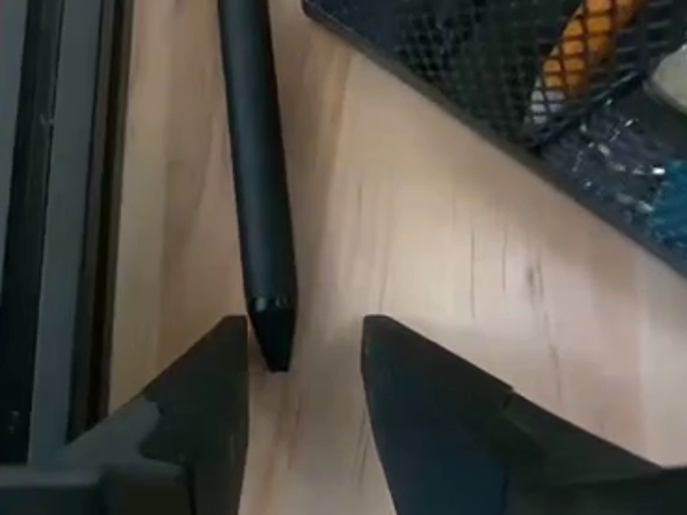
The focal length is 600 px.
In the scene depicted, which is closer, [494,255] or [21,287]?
[21,287]

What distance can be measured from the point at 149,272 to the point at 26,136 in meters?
0.03

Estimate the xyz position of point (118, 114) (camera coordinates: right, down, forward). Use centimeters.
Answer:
(-4.3, -2.7, 11.0)

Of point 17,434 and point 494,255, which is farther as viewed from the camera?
point 494,255

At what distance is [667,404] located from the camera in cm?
11.9

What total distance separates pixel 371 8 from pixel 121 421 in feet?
0.28

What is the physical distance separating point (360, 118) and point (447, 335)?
45 mm

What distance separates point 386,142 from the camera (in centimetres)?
11.9

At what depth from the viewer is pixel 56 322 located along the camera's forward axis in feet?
0.31

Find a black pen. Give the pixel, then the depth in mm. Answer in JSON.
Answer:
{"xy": [248, 101], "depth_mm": 107}

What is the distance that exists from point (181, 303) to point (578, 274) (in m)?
0.07

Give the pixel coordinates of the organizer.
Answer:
(527,47)

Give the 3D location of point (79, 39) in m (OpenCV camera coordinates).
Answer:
(-0.047, -0.039, 0.101)

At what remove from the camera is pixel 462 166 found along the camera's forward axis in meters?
0.12

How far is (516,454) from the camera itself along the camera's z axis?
63 millimetres

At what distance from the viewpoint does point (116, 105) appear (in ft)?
0.36

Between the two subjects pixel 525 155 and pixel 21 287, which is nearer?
pixel 21 287

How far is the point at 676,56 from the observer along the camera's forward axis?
12.0 cm

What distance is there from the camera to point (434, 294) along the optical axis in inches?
4.60
